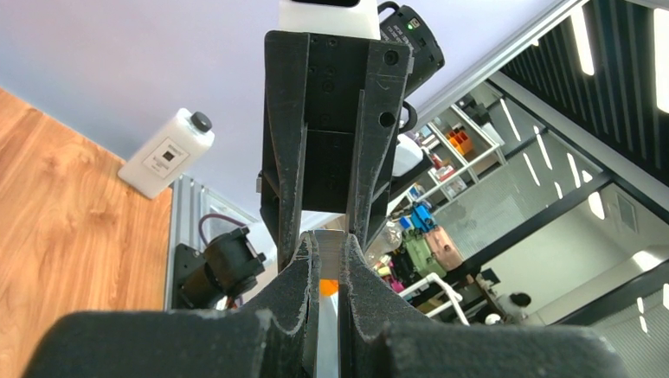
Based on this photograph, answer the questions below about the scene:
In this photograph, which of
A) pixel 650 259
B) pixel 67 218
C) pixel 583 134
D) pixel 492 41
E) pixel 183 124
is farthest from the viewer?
pixel 583 134

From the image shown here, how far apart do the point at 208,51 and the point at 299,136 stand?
565mm

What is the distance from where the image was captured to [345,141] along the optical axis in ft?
0.697

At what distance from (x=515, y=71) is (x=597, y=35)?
56.81 inches

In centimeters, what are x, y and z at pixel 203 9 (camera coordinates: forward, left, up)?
(61.5, 21.5, 29.6)

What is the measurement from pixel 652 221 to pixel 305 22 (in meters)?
4.435

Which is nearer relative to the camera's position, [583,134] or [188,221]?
[188,221]

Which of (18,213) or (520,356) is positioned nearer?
(520,356)

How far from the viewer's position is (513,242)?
3.876 m

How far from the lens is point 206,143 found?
623 millimetres

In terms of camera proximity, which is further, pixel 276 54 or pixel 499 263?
pixel 499 263

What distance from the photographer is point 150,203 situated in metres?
0.666

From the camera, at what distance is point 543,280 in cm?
368.3

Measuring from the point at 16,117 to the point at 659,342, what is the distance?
416.1cm

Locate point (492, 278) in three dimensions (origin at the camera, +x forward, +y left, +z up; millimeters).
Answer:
(3860, -1633, -935)

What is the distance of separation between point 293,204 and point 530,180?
14.663 feet

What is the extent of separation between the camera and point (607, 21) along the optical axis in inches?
113.39

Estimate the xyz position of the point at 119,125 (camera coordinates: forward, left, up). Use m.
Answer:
(0.697, 0.403, 0.118)

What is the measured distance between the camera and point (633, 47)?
283.1 cm

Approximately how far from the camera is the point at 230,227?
0.837 m

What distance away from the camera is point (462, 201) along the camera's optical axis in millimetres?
4320

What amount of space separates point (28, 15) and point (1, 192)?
0.927ft

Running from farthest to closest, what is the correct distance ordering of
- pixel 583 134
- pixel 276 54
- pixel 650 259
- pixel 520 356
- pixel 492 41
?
1. pixel 583 134
2. pixel 650 259
3. pixel 492 41
4. pixel 276 54
5. pixel 520 356
